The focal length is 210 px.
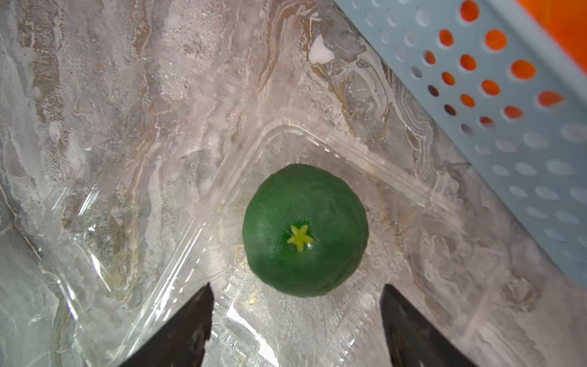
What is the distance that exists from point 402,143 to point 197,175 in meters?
0.159

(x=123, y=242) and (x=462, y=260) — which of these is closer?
(x=462, y=260)

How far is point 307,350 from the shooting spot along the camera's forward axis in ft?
0.494

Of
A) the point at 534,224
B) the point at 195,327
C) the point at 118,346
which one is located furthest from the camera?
the point at 118,346

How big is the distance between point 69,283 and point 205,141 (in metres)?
0.160

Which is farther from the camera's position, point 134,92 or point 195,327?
point 134,92

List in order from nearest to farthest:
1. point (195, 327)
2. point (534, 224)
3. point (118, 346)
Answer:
point (195, 327), point (534, 224), point (118, 346)

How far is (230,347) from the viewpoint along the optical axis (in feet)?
0.513

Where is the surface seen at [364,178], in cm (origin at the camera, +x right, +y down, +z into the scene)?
(5.3, -0.1, 15.2)

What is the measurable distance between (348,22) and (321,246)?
15.6cm

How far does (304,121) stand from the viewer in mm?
158

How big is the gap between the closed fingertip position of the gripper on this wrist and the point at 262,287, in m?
0.070

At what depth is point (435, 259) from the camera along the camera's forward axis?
14.5cm

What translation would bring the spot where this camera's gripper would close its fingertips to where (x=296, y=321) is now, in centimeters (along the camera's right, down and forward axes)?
(0.2, 4.6, 5.7)

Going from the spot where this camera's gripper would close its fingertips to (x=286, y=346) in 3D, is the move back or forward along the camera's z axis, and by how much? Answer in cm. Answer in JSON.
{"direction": "forward", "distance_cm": 5.7}

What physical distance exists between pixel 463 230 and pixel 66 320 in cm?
31.8

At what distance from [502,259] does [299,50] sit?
202 millimetres

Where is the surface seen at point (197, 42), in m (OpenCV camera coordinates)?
(-0.080, -0.107, 0.171)

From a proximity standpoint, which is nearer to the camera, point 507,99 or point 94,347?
point 507,99

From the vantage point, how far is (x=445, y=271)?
143 mm

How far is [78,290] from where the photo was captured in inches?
6.73

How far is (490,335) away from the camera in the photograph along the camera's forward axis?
0.456 feet

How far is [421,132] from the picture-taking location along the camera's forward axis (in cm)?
14.9

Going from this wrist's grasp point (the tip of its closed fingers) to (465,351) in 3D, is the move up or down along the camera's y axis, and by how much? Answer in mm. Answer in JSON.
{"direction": "down", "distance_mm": 58}

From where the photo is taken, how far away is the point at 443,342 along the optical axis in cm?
6.1

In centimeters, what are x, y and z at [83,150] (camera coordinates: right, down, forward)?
(-18.0, -2.4, 17.6)

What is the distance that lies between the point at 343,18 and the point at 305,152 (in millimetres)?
101
